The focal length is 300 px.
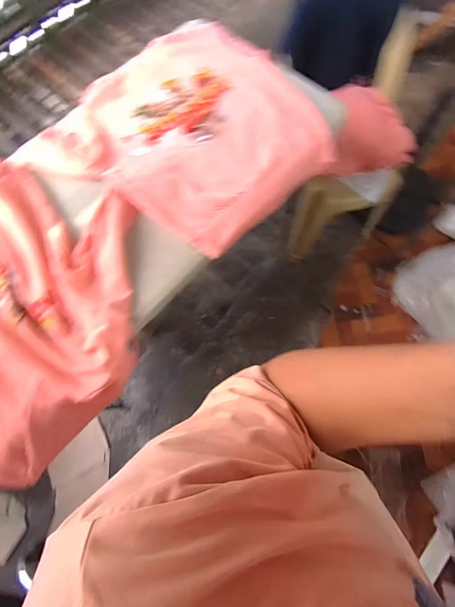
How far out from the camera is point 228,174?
2.621ft

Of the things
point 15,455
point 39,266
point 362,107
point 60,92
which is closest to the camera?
point 15,455

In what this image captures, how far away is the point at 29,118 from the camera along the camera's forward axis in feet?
6.63

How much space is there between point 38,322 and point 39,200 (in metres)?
0.33

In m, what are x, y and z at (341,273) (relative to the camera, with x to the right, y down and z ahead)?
(0.556, -0.145, 1.478)

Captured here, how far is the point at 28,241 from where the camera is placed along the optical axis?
2.357 feet

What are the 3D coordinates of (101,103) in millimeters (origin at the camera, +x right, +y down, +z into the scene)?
(-351, -556, 844)

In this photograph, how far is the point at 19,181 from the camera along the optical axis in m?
0.79

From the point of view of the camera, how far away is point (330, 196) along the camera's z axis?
1187 mm

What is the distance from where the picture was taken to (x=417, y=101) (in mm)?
1433

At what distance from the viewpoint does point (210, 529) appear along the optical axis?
0.14 metres

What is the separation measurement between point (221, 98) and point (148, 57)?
272mm

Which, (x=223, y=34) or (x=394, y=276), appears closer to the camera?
(x=223, y=34)

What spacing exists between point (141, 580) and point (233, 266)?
152.0 centimetres

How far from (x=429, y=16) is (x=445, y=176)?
109.8cm

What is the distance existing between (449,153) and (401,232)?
2.358 feet

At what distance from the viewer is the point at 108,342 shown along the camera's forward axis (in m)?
0.63

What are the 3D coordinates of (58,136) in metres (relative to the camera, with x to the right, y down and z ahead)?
(-0.450, -0.446, 0.811)

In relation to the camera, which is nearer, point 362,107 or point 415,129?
point 362,107

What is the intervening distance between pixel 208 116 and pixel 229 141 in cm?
11.0

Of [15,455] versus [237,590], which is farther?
[15,455]

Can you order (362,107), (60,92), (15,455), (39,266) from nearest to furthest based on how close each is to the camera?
(15,455)
(39,266)
(362,107)
(60,92)

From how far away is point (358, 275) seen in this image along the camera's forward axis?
145.2cm
